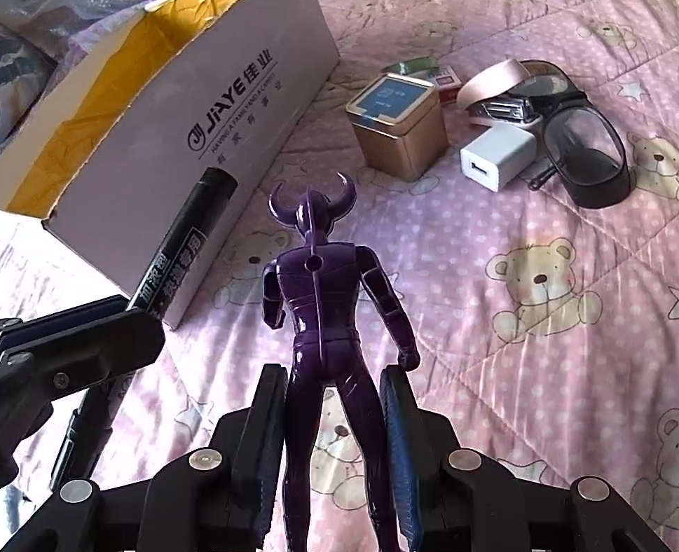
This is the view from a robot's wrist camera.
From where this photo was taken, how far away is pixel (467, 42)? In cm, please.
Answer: 35.0
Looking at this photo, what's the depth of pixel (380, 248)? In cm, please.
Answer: 25.8
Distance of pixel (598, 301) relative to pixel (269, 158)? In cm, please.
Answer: 25.7
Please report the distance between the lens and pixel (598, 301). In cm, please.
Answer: 19.4
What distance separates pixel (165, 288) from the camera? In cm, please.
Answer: 13.6
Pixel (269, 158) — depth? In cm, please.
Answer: 33.1
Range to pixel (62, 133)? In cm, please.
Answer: 36.3
